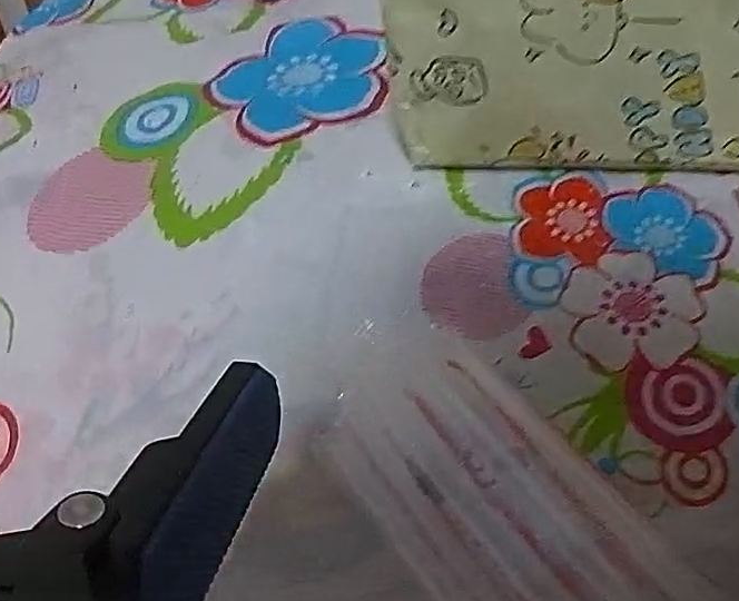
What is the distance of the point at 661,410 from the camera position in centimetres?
16.1

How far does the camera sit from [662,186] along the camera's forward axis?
211 mm

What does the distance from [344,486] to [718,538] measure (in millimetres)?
88

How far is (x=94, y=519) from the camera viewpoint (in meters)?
0.08

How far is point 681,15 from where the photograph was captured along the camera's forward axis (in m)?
0.17

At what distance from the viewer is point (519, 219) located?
8.31 inches

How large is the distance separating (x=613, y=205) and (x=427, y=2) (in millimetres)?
89

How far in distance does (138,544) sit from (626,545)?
0.11m

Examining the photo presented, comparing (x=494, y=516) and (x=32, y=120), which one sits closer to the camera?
(x=494, y=516)

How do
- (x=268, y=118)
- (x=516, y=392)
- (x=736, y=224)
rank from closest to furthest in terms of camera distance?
(x=516, y=392), (x=736, y=224), (x=268, y=118)

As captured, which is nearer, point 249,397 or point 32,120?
point 249,397

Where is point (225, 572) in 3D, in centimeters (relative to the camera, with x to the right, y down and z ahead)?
(-3.6, 6.5, 15.2)

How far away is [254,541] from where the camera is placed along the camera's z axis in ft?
0.51

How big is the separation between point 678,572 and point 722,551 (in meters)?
0.01

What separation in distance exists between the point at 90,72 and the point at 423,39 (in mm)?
213

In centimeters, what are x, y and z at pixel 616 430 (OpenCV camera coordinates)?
(5.9, 3.3, 16.0)

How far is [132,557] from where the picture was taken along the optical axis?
77 mm

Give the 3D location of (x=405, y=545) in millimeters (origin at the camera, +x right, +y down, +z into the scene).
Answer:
(6, 56, 150)

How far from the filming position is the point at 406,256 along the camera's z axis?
0.687 feet

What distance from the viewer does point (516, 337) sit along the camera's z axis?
18.3cm

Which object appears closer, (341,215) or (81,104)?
(341,215)

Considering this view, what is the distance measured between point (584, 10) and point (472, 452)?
0.12 m

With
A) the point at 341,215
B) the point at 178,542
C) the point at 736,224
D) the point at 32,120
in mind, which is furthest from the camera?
the point at 32,120
